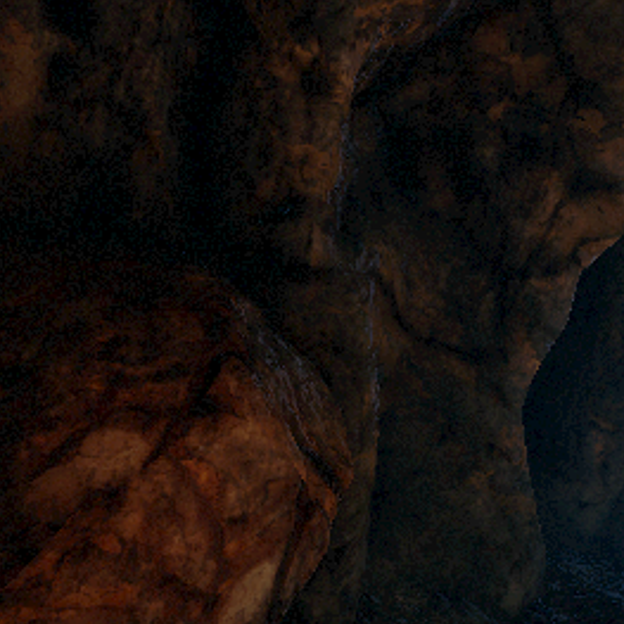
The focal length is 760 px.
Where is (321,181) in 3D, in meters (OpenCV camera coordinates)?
(0.05, -0.59, 3.65)

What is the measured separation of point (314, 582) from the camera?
327 cm

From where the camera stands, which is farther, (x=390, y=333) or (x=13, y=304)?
(x=390, y=333)

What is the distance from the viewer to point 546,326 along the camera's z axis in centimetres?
488

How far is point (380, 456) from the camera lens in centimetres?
449

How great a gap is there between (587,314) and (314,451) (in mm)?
5165

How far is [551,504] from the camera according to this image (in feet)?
21.9

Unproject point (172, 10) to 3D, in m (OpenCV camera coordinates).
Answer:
(-0.60, -1.27, 3.47)

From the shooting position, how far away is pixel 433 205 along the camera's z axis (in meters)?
4.93

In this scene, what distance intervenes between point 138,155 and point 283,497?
1.89 meters

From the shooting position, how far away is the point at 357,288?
12.4ft

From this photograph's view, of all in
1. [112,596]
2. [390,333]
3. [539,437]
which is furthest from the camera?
[539,437]

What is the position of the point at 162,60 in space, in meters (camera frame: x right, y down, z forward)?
(-0.65, -1.06, 3.46)

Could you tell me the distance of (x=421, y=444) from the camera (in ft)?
15.1

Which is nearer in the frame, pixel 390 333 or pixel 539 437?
pixel 390 333

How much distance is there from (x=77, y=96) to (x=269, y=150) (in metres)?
0.85

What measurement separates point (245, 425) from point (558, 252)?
332 centimetres

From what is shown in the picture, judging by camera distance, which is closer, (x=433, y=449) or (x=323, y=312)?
(x=323, y=312)

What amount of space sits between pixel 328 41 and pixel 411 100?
95 centimetres

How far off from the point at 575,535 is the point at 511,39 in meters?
4.50

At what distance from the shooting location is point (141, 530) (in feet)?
6.07

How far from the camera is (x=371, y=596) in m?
3.86

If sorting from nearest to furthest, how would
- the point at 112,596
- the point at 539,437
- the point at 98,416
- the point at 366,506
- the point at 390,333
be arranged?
the point at 112,596 < the point at 98,416 < the point at 366,506 < the point at 390,333 < the point at 539,437
